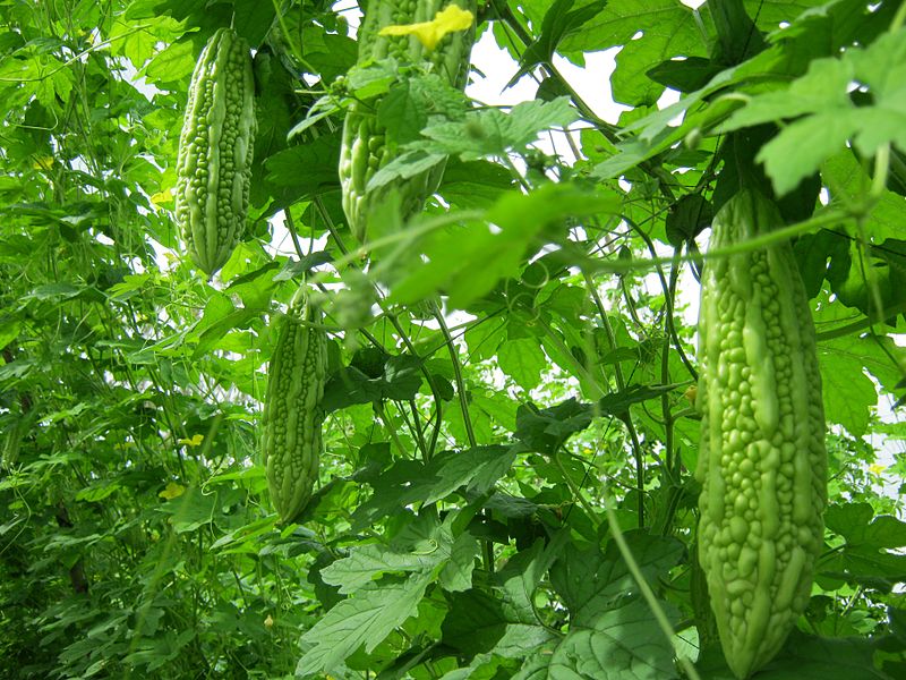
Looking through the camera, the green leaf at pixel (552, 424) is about 1.20 m away.
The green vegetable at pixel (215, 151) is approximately 0.07 m in width.
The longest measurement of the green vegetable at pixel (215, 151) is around 0.23 m.
